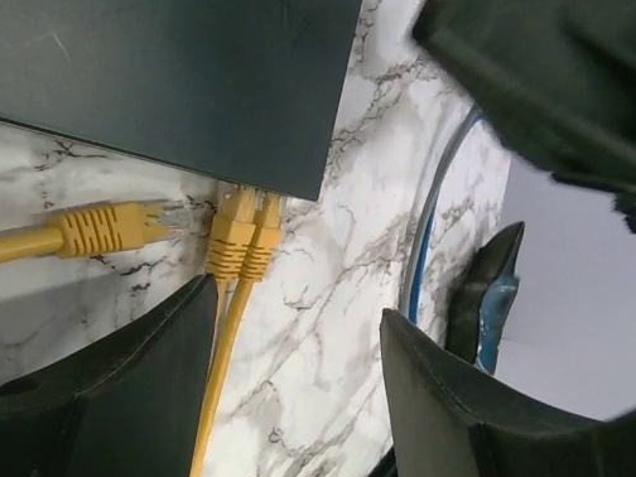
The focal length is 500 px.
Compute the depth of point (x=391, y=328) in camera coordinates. 0.128 m.
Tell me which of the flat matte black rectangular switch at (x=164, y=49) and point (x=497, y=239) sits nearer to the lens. The flat matte black rectangular switch at (x=164, y=49).
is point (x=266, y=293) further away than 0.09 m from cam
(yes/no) Yes.
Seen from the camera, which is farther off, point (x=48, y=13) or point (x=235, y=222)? Point (x=235, y=222).
